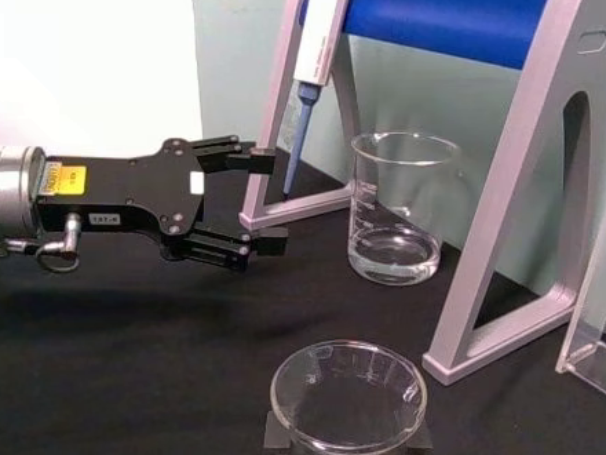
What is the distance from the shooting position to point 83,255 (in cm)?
51.1

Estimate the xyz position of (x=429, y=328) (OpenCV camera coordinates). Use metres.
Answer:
(0.099, 0.080, 0.420)

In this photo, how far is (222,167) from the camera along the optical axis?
1.253ft

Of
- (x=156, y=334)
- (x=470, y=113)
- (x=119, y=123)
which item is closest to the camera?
(x=156, y=334)

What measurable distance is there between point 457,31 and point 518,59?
0.054 m

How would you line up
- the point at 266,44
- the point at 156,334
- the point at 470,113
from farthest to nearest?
the point at 266,44 → the point at 470,113 → the point at 156,334

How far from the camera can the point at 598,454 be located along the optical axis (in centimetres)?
31.0

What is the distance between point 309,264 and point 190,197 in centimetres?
19.5

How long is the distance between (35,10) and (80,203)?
708mm

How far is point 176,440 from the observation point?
316 mm

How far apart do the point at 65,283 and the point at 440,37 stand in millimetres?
360

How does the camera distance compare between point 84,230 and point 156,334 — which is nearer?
point 84,230

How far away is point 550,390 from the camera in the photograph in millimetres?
358

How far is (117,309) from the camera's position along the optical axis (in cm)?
43.4

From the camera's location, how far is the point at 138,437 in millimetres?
318

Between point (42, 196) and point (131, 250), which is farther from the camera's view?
point (131, 250)

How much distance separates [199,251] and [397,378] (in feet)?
0.635

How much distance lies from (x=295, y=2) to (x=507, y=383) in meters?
0.360

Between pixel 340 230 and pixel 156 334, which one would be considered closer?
pixel 156 334

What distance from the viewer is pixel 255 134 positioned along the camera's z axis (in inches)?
34.82

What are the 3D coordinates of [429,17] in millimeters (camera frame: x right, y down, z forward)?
(88, -147, 384)

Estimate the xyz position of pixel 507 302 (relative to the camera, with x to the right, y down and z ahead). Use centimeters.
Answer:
(17.6, 6.5, 45.7)

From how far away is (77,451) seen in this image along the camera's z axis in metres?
0.308
